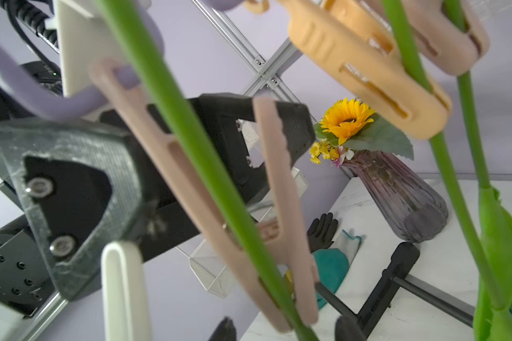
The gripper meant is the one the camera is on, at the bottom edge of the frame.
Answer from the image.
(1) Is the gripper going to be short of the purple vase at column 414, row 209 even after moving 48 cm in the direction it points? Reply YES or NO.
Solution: NO.
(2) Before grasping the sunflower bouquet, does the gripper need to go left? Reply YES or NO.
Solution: NO.
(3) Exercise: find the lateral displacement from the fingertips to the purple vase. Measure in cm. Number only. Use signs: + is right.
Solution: 22.3
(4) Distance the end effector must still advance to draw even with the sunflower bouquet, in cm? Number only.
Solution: 29.9
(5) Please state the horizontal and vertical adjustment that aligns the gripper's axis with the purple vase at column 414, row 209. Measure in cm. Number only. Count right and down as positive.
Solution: 22.3, 16.5
